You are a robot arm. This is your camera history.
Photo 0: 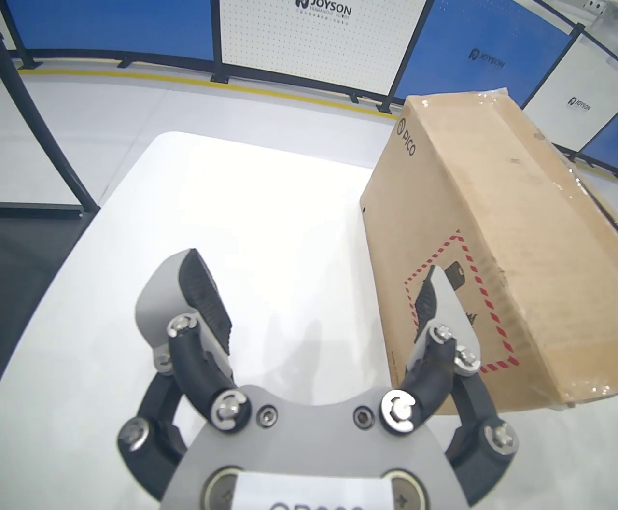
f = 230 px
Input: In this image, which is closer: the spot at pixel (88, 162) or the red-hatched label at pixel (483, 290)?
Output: the red-hatched label at pixel (483, 290)
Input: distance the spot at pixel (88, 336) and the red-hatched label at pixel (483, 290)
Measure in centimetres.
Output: 32.8 centimetres
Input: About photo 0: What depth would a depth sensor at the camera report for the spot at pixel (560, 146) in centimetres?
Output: 259.5 centimetres
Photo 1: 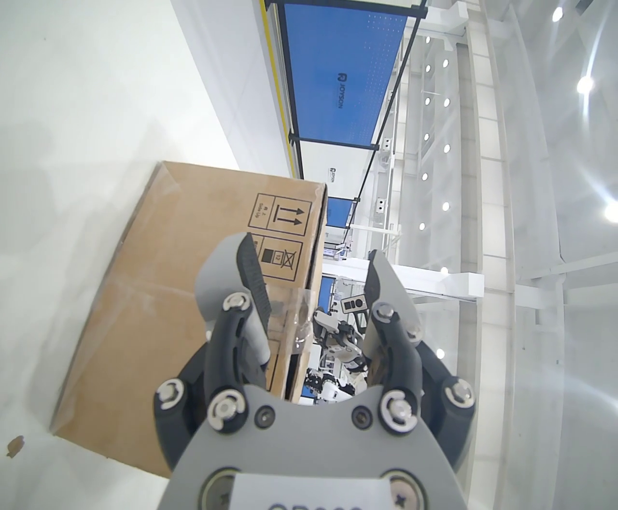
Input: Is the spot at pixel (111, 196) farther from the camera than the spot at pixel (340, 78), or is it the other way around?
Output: the spot at pixel (340, 78)
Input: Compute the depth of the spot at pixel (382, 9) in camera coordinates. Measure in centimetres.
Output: 152.6 centimetres
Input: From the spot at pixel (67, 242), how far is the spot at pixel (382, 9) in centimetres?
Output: 232.8 centimetres
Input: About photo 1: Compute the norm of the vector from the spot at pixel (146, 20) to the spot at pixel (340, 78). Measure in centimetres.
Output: 246.5 centimetres
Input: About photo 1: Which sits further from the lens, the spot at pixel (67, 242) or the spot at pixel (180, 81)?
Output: the spot at pixel (180, 81)
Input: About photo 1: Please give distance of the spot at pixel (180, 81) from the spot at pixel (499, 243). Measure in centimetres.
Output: 908.5 centimetres
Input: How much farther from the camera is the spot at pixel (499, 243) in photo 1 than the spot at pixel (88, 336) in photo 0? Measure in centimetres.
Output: 687.0 centimetres
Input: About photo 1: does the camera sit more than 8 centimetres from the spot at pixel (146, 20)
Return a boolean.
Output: true
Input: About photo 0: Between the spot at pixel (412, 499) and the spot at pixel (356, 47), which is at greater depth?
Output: the spot at pixel (356, 47)
